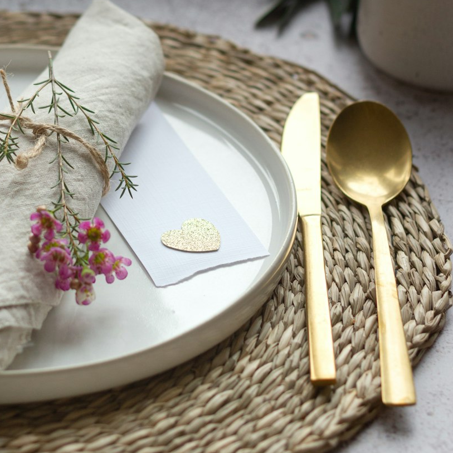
**Estimate how far from the lens the gold knife at pixel 311,229 is.**
Around 23.6 inches

**Give the true size of the gold glitter heart at pixel 193,237 along its longest axis.**
Around 1.1 inches

